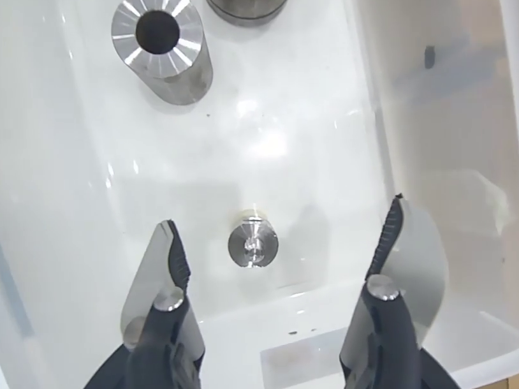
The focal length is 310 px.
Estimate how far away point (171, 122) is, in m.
0.178
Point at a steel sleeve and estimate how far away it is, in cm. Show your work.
Pixel: (161, 43)
Endpoints: (136, 73), (197, 13)
Size in the image = sqrt((197 - 136)^2 + (73 - 13)^2) = 86 px
True size: about 3.6 cm
Depth = focal length * true size / size in the image = 310 * 3.6 / 86 = 13.0 cm
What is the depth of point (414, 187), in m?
0.180
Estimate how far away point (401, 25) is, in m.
0.151
